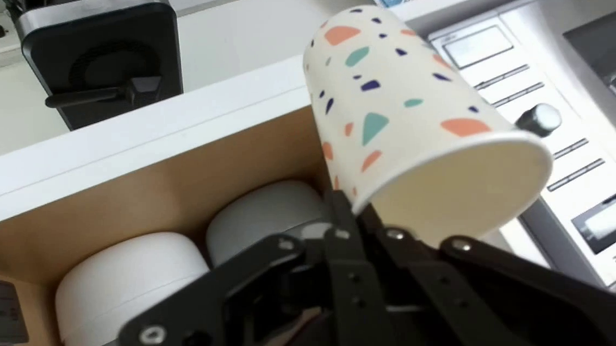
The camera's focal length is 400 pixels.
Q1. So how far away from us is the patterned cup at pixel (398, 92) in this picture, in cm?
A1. 15.7cm

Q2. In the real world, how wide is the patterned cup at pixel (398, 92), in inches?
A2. 2.8in

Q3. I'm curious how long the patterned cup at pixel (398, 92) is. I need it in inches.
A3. 5.0in

